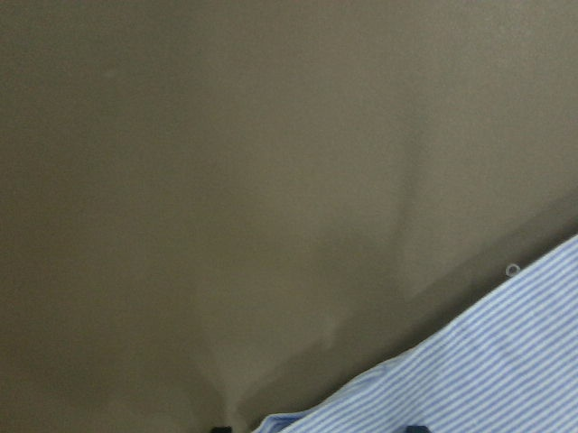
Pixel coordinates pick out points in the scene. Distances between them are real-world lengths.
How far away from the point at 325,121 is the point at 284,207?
35 mm

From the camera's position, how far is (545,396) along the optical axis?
0.477ft

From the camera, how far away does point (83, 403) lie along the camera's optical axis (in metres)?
0.149

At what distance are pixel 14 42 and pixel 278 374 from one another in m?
0.150

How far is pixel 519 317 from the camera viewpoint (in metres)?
0.148

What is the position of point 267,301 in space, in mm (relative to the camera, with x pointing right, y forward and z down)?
(-8, 154, 30)

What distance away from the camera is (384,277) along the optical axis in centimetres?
15.7

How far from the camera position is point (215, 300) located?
0.152 m

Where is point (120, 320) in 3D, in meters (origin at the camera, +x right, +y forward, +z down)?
(-0.060, 0.150, 0.036)

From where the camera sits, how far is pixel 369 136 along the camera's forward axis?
0.510ft

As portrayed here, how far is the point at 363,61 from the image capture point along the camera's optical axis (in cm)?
15.5

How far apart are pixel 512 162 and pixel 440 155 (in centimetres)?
2.8

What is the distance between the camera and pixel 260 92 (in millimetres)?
152

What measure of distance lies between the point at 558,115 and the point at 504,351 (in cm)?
9.2

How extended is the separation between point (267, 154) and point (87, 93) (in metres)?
0.067

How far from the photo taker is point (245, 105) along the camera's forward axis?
5.98 inches

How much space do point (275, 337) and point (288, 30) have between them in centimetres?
11.2

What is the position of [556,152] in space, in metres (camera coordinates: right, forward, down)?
(0.103, 0.161, -0.025)
